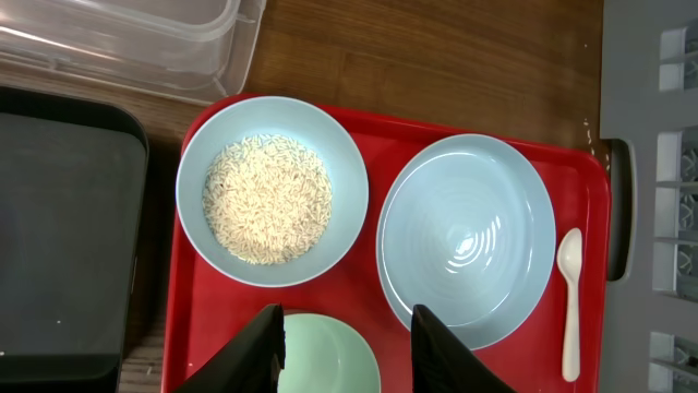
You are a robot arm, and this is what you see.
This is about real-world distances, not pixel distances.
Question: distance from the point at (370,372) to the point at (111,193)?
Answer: about 22.0 centimeters

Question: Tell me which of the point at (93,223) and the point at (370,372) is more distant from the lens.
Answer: the point at (370,372)

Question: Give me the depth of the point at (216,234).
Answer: about 23.9 centimeters

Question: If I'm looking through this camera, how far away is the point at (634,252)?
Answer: about 34.8 centimeters

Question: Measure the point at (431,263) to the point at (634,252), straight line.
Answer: about 21.6 centimeters

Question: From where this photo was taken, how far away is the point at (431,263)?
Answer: about 30.9 centimeters

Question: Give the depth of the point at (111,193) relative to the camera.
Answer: about 23.2 centimeters

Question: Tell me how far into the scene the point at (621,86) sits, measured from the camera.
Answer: about 35.7 centimeters

